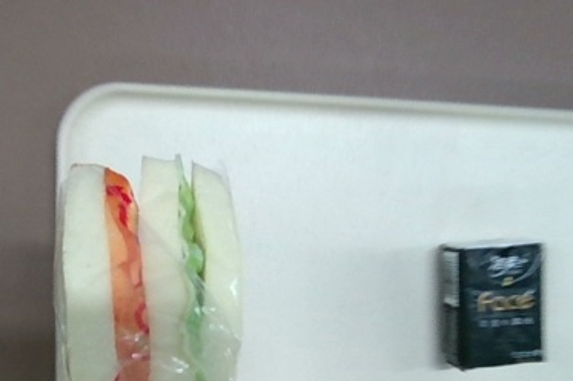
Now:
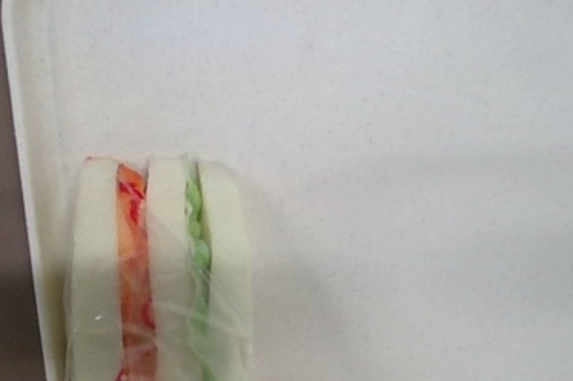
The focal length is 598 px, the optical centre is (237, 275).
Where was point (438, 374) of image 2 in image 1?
[284, 358]
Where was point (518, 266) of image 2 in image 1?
[332, 300]
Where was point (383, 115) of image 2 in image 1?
[262, 210]
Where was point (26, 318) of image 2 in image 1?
[46, 306]
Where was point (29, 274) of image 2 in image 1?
[51, 280]
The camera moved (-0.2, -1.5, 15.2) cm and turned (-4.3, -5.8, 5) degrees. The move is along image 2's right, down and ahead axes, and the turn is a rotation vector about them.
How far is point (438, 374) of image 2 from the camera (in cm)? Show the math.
In image 1: (284, 358)
Lens distortion: small
Without the rotation = (284, 358) rotated by (4.3, 5.8, -5) degrees = (350, 306)
Disparity in x = 350 - 438 = -88 px
Pixels from centre = 350 - 237 = 113 px
Depth = (focal length · move right - pixels from centre · move ahead) / disparity = (598 · (-0.2) - 113 · 15.2) / (-88) = (-119.6 - 1717.6) / (-88) = -1837.2 / (-88) = 20.9 cm
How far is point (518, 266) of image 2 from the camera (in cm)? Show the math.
In image 1: (332, 300)
Lens distortion: small
Without the rotation = (332, 300) rotated by (4.3, 5.8, -5) degrees = (395, 244)
Disparity in x = 395 - 518 = -123 px
Pixels from centre = 395 - 237 = 158 px
Depth = (focal length · move right - pixels from centre · move ahead) / disparity = (598 · (-0.2) - 158 · 15.2) / (-123) = (-119.6 - 2401.6) / (-123) = -2521.2 / (-123) = 20.5 cm
